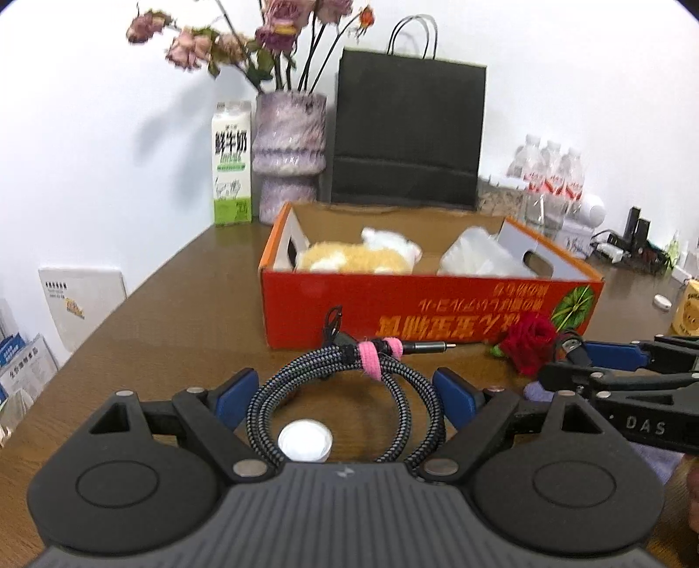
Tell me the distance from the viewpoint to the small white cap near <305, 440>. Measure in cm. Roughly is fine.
About 17 centimetres

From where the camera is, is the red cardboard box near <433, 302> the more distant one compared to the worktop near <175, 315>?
No

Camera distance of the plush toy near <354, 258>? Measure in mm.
About 276 millimetres

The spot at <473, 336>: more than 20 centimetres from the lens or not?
Yes

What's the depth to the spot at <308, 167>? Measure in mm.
About 522 millimetres

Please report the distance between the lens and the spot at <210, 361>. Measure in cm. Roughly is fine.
About 24 centimetres

